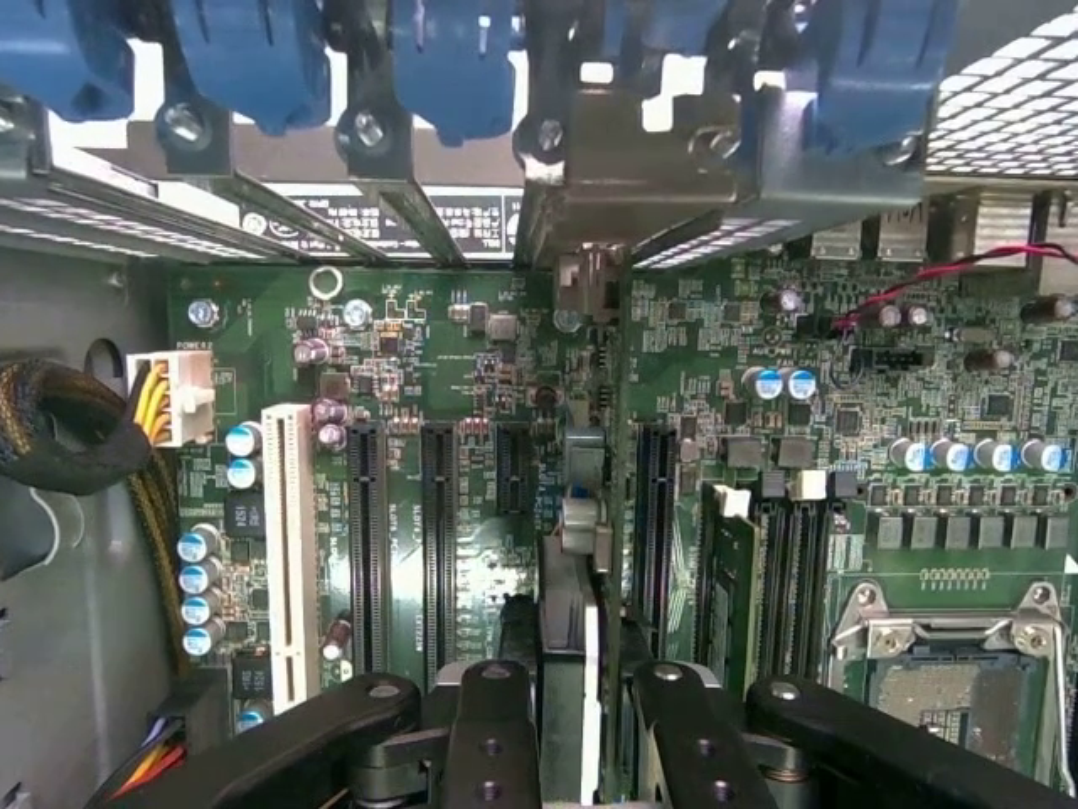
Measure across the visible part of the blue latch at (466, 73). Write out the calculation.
Real span: about 1.2 cm
Opposite edges: (394, 73), (514, 73)
Span in pixels = 514 - 394 = 120 px
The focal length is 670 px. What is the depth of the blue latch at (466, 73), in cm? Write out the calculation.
Distance = focal length * real span / span in pixels = 670 * 1.2 / 120 = 6.7 cm
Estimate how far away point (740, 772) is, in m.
0.078
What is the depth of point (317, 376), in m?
0.185
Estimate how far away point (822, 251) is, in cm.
17.2
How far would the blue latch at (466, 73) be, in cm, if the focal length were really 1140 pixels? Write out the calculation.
Distance = focal length * real span / span in pixels = 1140 * 1.2 / 120 = 11.4 cm
